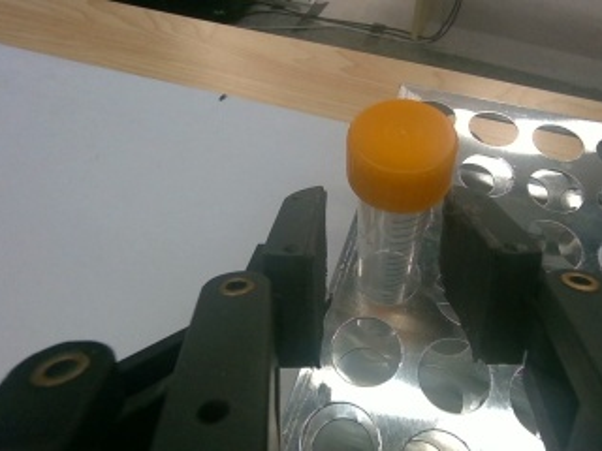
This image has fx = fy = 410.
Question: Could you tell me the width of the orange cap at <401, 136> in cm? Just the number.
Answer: 2

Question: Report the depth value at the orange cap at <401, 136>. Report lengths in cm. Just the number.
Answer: 8

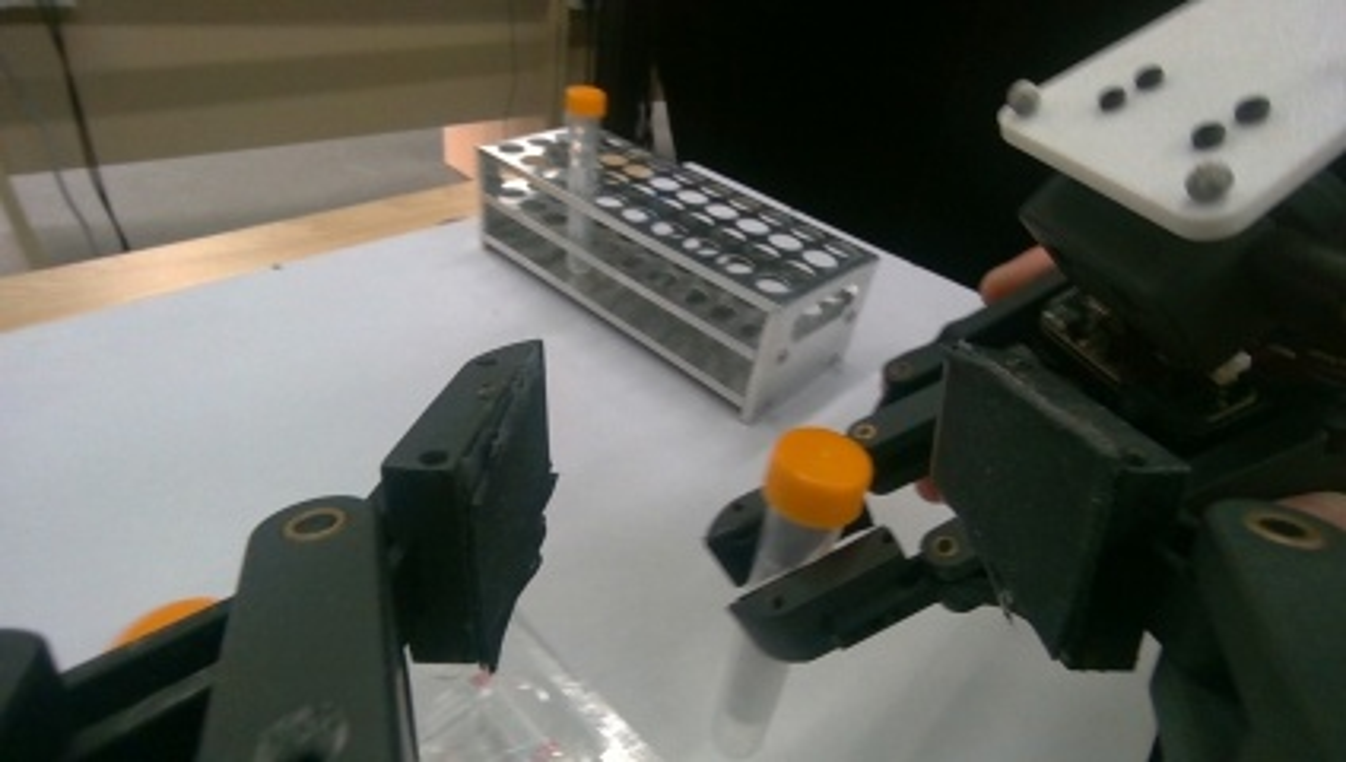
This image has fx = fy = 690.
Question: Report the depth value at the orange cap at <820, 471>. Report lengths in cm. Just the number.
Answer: 14

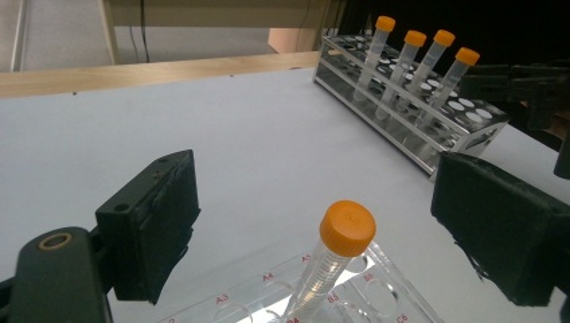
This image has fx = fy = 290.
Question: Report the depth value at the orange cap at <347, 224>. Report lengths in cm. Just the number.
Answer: 11

